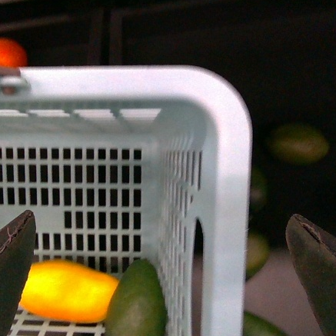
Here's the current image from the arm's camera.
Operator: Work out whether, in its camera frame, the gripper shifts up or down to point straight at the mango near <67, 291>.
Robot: down
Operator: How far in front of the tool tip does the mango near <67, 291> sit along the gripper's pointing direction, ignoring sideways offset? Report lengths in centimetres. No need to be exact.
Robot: 13
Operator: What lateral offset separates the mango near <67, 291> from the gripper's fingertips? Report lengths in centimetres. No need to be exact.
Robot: left 8
